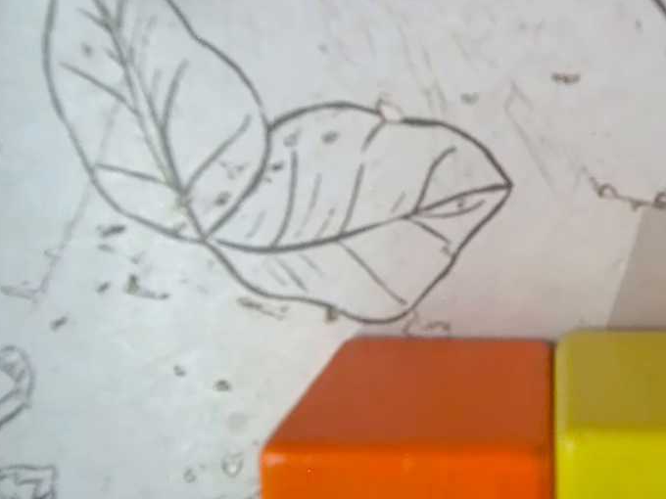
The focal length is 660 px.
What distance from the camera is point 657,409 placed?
63 mm

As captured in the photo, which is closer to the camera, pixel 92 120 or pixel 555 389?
pixel 555 389

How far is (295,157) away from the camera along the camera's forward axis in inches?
3.76

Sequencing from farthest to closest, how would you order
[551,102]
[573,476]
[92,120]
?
[92,120] → [551,102] → [573,476]

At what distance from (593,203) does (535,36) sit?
0.02 meters

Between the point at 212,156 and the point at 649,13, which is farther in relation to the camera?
the point at 212,156

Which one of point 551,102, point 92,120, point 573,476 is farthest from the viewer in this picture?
point 92,120

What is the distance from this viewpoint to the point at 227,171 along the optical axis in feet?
0.33

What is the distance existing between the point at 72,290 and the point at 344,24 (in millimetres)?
53

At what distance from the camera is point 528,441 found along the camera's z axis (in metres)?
0.07

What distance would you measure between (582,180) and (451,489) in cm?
4.1

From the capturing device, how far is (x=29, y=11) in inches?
4.04

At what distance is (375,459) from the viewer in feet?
0.22

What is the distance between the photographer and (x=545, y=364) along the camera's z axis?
0.268 feet

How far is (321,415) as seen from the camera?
76 millimetres

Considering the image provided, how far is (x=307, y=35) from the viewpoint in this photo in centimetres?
9.1

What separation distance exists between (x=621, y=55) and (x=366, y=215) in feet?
0.13

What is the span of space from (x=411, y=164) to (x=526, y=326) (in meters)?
0.03

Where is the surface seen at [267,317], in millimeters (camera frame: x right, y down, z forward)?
(-8, 9, 102)

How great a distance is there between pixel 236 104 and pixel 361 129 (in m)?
0.02

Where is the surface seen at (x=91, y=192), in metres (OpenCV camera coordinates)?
(-0.031, -0.008, 0.106)

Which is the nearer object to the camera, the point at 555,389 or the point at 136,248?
the point at 555,389

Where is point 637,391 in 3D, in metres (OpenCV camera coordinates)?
(0.032, 0.015, 0.066)
